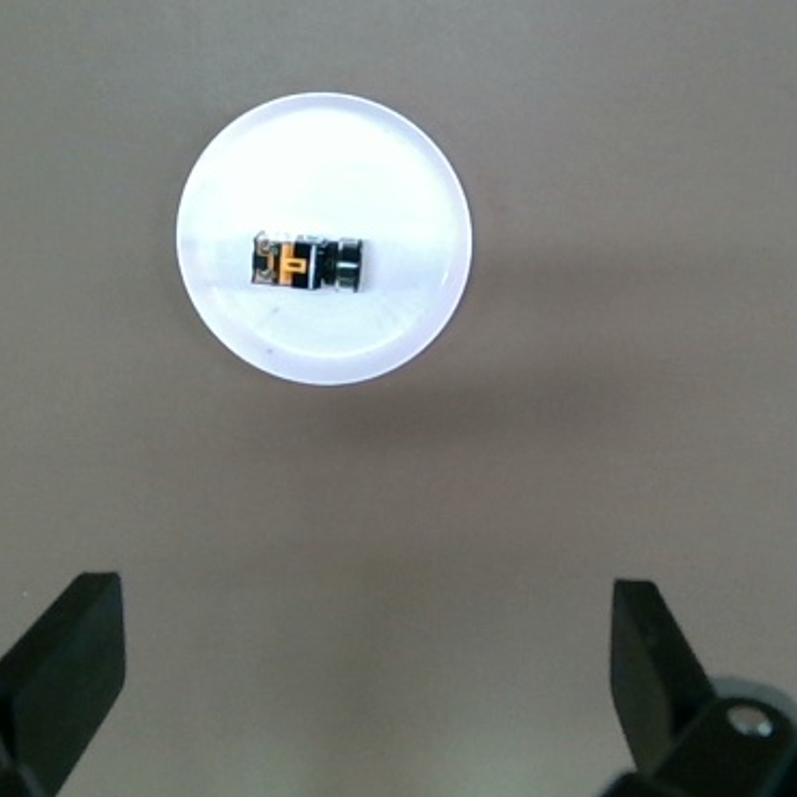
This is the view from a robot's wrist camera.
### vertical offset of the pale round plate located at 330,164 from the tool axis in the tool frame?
up 10.0 centimetres

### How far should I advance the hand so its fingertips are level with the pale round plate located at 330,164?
38.3 centimetres

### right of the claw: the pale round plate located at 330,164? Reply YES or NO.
NO

